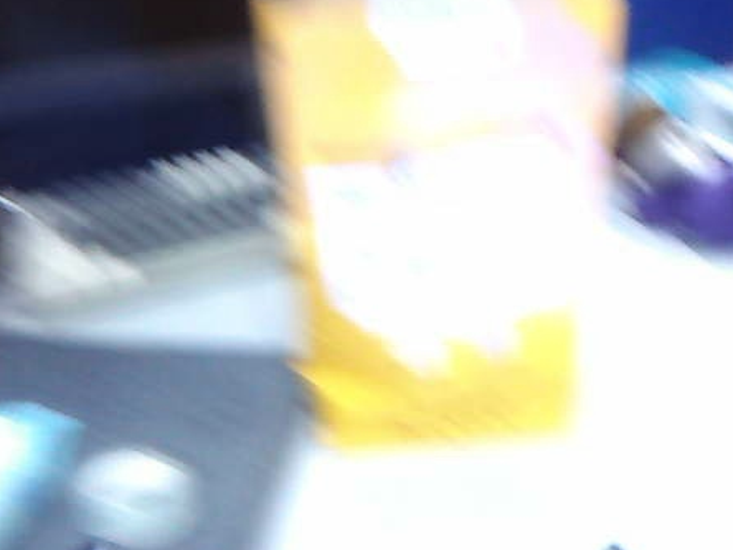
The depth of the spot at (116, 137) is 27.6 in.
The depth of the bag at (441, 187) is 13.5 in.
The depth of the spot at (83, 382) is 19.6 in.
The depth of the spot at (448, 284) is 14.6 in.
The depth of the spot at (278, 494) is 16.4 in.
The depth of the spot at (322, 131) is 13.0 in.
